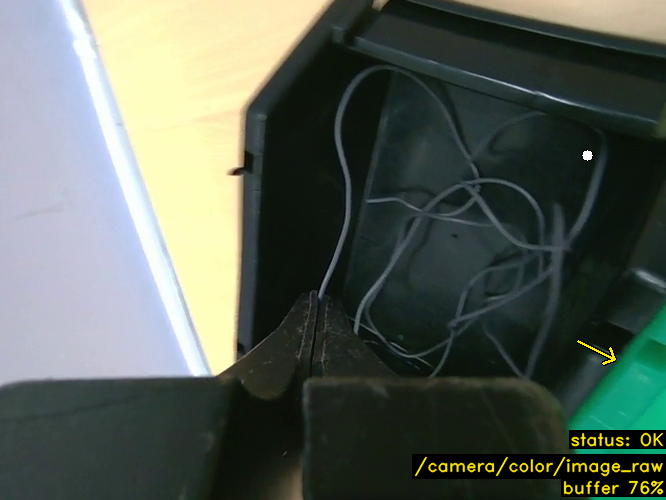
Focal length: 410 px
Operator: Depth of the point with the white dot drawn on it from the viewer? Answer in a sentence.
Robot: From the lens, the point with the white dot drawn on it is about 14.5 centimetres away.
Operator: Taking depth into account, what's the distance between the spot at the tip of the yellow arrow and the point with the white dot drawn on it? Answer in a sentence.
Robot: Measured in 3D, the distance from the spot at the tip of the yellow arrow to the point with the white dot drawn on it is 8.4 centimetres.
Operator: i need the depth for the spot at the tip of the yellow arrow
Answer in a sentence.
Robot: The distance between the camera and the spot at the tip of the yellow arrow comes out to 9.3 centimetres.
